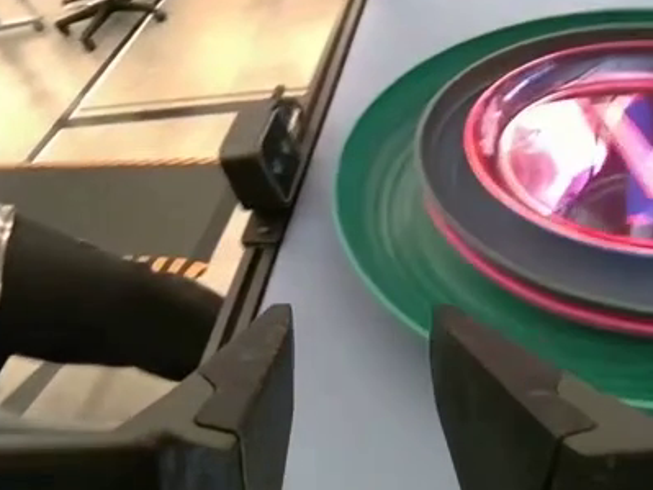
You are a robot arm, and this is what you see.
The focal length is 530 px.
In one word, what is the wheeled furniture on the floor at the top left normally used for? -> Sitting
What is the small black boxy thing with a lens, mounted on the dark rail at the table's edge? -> It looks like a small action camera.
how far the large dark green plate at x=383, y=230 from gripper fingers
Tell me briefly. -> Looks like 6.3 in.
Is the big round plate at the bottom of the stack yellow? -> No, the big round plate at the bottom of the stack is green.
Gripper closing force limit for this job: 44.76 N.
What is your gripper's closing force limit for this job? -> 44.76 N
